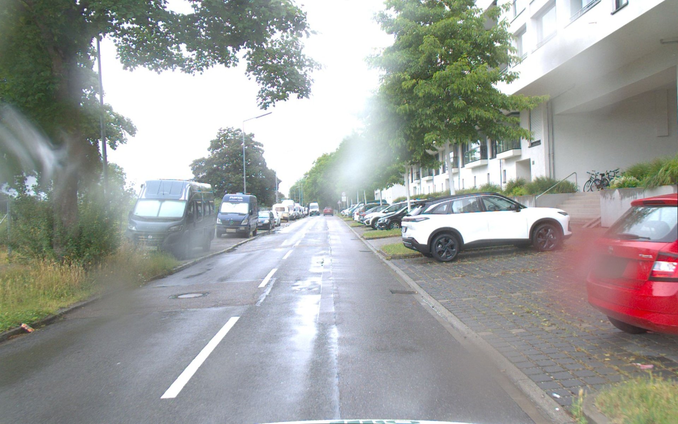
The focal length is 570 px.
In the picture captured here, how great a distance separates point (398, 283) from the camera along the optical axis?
1154 cm

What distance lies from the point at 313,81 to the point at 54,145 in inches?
238

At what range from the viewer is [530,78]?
27.5 meters

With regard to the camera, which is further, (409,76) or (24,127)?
(409,76)

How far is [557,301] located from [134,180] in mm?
9003

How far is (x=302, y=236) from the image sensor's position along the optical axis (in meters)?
30.5

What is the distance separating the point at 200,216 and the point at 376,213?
16.7 metres

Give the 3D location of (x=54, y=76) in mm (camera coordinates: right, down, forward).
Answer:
(-5854, -2548, 11527)

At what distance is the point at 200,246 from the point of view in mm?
23566

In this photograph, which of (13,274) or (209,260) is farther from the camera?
(209,260)

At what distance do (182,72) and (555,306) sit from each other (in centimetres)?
1232

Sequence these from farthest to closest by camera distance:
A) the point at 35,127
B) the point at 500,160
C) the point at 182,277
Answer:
the point at 500,160 > the point at 182,277 > the point at 35,127

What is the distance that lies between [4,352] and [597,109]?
3143 centimetres

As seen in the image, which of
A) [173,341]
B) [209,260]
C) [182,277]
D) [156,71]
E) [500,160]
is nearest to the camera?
[173,341]

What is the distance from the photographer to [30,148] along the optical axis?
11.7m

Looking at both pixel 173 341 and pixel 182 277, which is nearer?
pixel 173 341

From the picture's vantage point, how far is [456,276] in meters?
11.8

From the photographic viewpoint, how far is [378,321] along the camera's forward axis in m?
7.60

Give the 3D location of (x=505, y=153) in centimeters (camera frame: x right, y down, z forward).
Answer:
(1068, -346, 3784)

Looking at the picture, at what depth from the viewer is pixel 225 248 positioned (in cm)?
2553

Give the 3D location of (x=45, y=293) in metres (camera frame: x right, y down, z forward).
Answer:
(-5.39, 1.46, 10.27)

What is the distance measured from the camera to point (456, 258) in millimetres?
15402

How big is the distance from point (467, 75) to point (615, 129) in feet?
57.8
